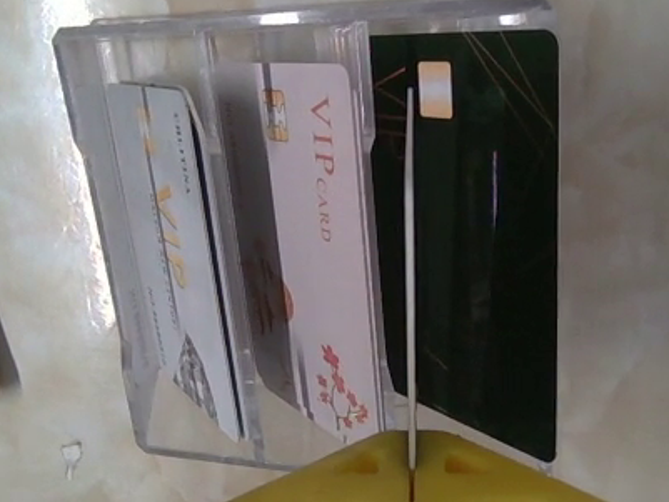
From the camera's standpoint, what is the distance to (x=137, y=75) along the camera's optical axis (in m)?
0.180

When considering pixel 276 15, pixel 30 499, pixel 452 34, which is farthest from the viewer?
pixel 30 499

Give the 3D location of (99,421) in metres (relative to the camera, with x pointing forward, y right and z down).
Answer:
(0.229, -0.077, 0.056)

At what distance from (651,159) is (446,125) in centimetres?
7.8

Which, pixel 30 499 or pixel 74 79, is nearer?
pixel 74 79

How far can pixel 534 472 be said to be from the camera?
7.6 centimetres

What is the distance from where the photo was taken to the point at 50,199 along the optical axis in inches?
8.03

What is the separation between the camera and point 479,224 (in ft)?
0.415

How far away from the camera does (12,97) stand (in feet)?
0.640

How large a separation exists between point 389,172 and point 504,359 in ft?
0.146

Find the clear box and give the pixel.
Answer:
[94,145]

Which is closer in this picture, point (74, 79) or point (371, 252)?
point (371, 252)

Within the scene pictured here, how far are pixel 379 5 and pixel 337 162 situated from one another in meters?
0.061

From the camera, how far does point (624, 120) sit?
167 millimetres

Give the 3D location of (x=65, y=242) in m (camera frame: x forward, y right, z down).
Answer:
(0.208, -0.081, -0.003)

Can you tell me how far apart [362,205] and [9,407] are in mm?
166

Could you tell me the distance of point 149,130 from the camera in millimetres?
159

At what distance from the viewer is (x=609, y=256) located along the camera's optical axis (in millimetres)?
181
